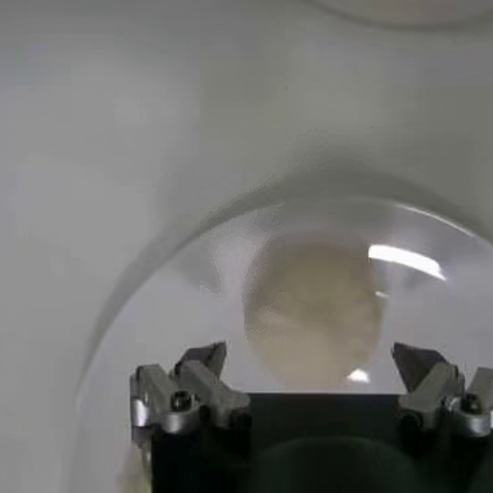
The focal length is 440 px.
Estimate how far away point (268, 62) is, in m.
0.28
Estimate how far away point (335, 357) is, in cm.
27.0
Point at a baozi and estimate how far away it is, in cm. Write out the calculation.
Position in the image: (310, 308)
Endpoints: (245, 310), (383, 310)
Apparent size = 383 − 245 = 138 px
Physical size ≈ 8.5 cm
Depth = focal length × physical size / apparent size = 440 × 8.5 / 138 = 27.1 cm
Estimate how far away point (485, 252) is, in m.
0.27
